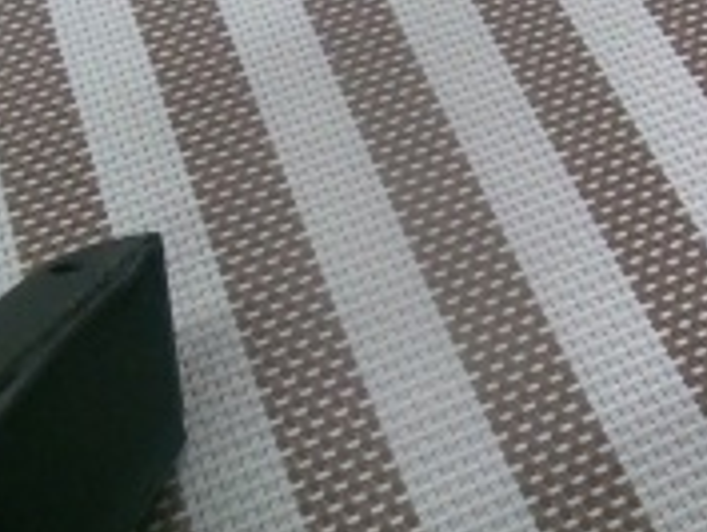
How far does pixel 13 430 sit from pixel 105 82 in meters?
0.069

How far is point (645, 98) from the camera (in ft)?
0.369

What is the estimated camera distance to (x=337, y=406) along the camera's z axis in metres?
0.100

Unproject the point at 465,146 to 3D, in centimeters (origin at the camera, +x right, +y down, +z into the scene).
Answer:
(1.5, -1.6, 11.3)

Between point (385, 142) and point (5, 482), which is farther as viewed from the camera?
point (385, 142)

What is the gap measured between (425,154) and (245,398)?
1.50 inches

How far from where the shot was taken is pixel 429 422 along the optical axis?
98 mm

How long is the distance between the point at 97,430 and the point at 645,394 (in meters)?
0.058

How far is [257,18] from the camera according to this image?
4.90 inches

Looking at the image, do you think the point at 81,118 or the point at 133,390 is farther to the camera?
the point at 81,118

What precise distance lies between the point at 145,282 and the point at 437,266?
0.037 m

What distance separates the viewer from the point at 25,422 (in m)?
0.066

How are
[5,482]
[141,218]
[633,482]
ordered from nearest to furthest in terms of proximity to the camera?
1. [5,482]
2. [633,482]
3. [141,218]

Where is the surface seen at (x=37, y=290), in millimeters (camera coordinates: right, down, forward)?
(-27, 2, 78)

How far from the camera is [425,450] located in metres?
0.097

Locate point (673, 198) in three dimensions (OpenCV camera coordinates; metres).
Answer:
(0.041, -0.009, 0.106)

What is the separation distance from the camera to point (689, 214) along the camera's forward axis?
0.105 metres

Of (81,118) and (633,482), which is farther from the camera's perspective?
(81,118)

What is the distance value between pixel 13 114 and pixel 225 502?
0.200 ft

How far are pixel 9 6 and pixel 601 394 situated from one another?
0.325 ft

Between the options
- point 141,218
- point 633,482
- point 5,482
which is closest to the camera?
point 5,482

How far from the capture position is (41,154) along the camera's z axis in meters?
0.119

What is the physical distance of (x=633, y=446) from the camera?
0.309 ft
